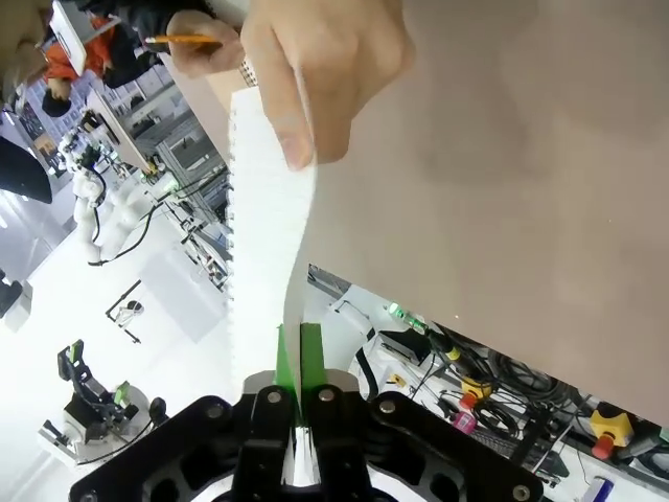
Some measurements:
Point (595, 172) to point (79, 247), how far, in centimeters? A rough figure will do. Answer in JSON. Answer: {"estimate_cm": 284}
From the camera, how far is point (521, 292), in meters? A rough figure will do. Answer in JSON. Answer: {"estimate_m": 0.35}
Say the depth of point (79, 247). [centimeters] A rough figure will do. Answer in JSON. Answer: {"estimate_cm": 226}
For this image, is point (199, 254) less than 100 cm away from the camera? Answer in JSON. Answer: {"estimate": false}
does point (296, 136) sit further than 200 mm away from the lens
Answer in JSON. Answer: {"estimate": false}
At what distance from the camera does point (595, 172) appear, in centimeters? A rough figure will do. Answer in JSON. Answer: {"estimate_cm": 20}
